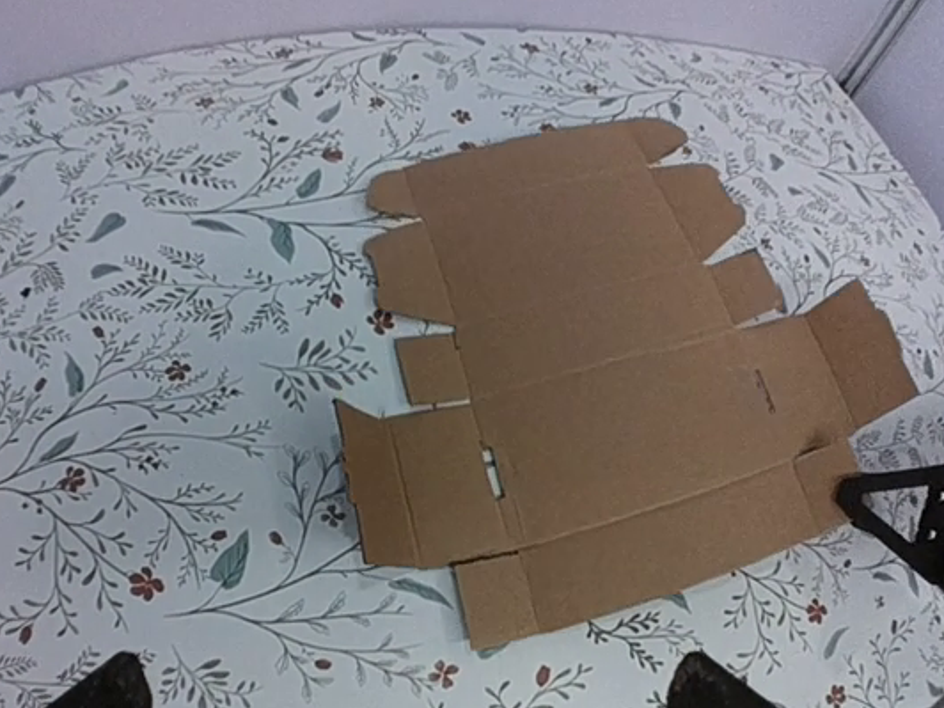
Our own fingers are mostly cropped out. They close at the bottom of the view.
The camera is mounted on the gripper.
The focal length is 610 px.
> How far is the cardboard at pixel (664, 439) displaced sideways from the gripper fingers?
Right by 0.148 meters.
> what's the forward distance to the cardboard from the fingertips along the approach axis
0.225 meters.
